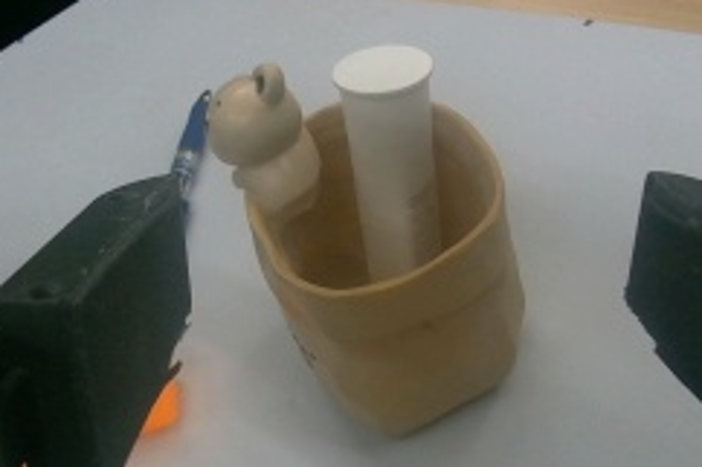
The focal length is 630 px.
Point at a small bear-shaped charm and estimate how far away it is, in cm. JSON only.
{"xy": [259, 140], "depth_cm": 16.4}
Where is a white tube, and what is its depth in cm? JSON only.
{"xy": [381, 79], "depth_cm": 16.1}
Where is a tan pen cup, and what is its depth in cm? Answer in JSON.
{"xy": [404, 340], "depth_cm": 15.6}
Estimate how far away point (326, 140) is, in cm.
19.3
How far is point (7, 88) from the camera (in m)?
0.432
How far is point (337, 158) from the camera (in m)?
0.196
